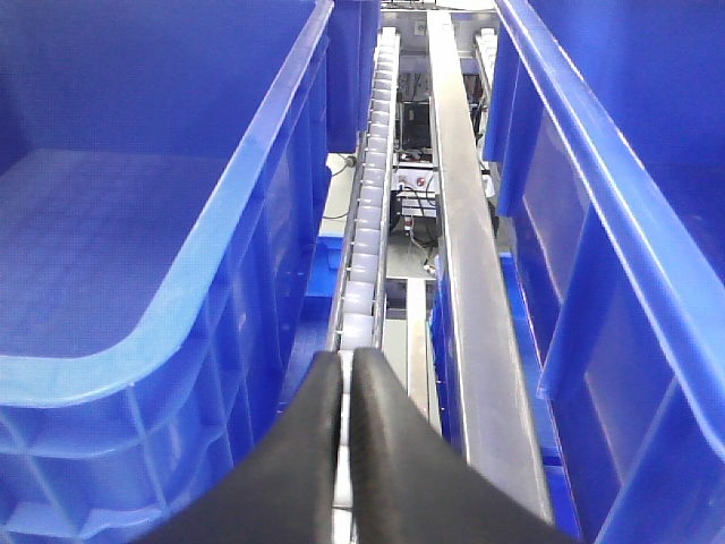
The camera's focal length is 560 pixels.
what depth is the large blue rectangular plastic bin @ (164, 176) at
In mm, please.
523

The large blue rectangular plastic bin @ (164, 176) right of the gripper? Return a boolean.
False

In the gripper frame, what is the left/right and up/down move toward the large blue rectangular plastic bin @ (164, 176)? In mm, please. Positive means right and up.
[-166, -60]

